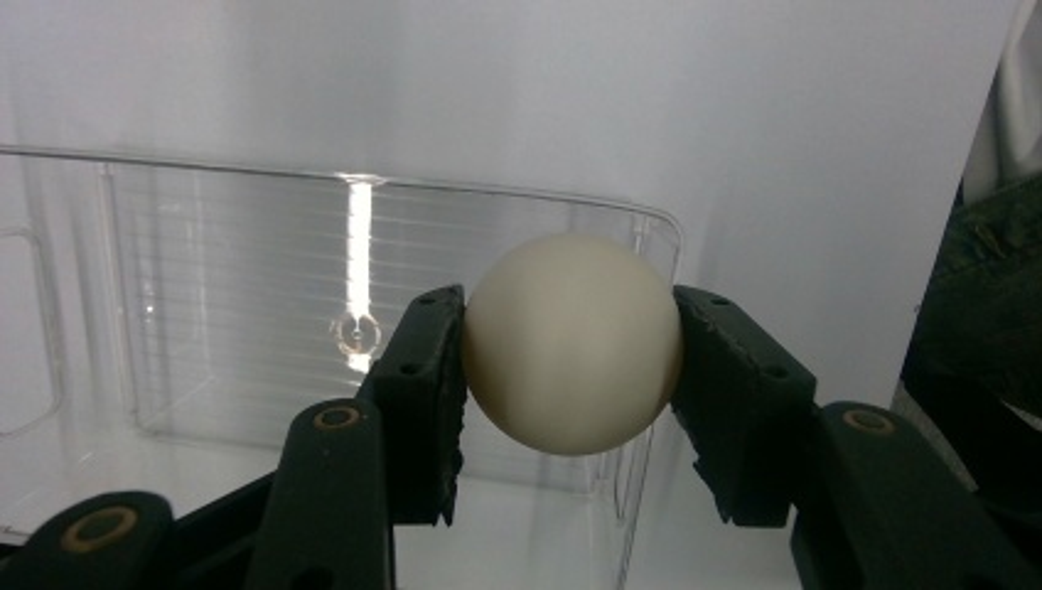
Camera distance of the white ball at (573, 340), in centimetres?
about 8 cm
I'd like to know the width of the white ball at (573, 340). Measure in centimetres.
about 3 cm
